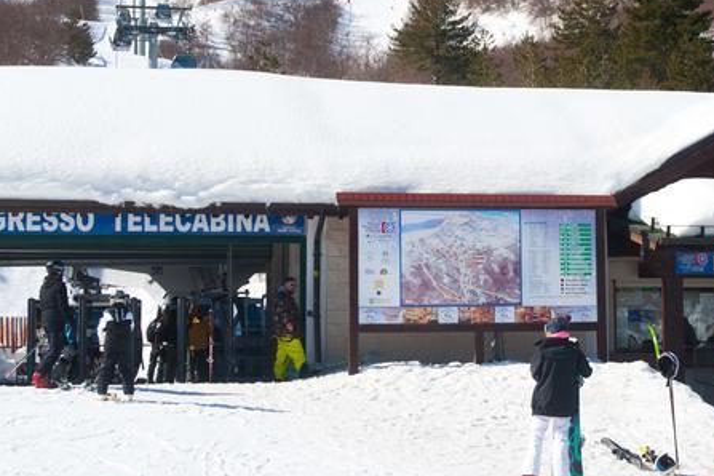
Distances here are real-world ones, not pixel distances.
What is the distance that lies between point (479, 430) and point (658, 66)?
1566 inches

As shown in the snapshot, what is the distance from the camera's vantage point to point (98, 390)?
51.2 feet

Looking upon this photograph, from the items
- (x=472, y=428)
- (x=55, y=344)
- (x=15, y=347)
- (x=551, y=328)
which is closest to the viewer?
(x=551, y=328)

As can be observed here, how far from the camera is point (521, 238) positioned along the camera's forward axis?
703 inches

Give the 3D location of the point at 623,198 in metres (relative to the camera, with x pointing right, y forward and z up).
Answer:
(3.79, 18.56, 0.55)

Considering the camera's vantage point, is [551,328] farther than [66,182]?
No

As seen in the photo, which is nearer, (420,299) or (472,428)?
(472,428)

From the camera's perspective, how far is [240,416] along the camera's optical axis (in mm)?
14326

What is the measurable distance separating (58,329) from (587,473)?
7.59 meters

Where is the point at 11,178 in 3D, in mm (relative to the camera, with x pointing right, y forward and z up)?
(-4683, 18587, 827)

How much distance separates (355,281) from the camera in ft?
57.5

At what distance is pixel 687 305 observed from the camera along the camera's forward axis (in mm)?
20050

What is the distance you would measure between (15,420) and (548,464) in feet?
16.9

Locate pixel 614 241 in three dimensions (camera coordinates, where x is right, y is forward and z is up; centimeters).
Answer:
(382, 1947, -6)

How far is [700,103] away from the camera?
24.0m

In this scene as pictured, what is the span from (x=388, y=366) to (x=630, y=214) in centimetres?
434

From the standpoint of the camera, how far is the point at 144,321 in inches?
1367

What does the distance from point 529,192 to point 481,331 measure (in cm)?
228

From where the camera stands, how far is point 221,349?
1981 centimetres

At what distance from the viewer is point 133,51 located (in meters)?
77.6

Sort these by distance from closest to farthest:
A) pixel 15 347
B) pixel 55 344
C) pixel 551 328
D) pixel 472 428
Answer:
pixel 551 328 < pixel 472 428 < pixel 55 344 < pixel 15 347

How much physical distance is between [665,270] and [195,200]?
6502 mm

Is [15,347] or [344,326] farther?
[15,347]
